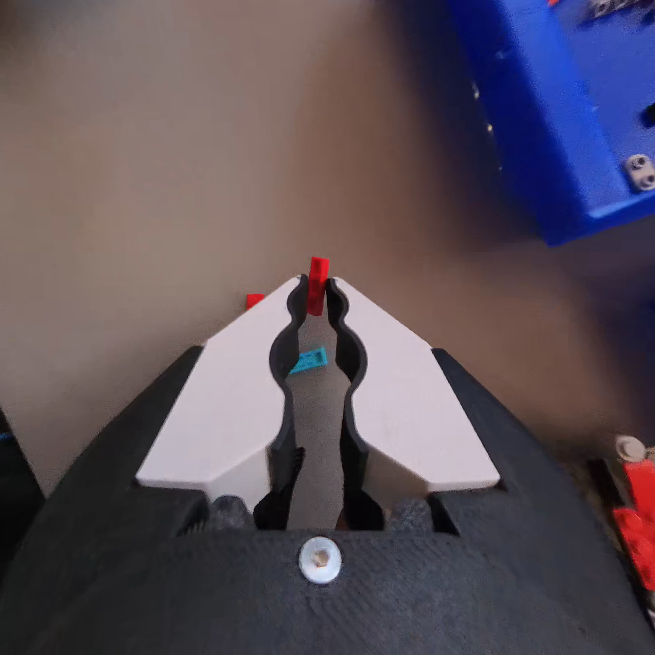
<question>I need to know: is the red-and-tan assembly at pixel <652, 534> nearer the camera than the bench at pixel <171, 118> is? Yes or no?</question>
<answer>Yes.</answer>
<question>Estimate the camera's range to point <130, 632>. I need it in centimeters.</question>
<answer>4.5 centimeters.</answer>
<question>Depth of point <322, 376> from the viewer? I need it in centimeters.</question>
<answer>17.1 centimeters.</answer>
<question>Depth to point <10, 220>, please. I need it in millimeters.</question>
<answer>198 millimeters.</answer>
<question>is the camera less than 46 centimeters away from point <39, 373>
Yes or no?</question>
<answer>Yes.</answer>
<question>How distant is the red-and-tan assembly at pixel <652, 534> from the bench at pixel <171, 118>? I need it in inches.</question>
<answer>10.7 inches.</answer>
